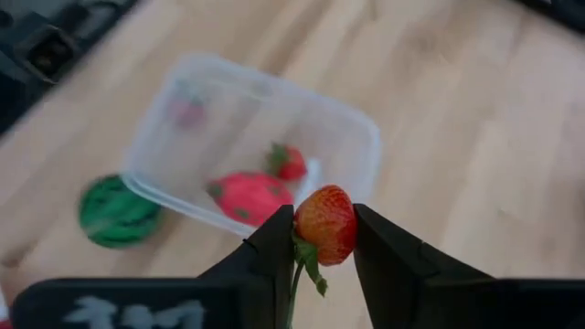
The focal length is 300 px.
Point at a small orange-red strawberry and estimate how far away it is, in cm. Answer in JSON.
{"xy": [325, 220], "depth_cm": 9.0}
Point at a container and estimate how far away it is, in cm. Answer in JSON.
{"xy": [226, 110], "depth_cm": 31.6}
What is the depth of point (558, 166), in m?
0.353
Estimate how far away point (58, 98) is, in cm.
29.6
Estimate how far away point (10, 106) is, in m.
0.287
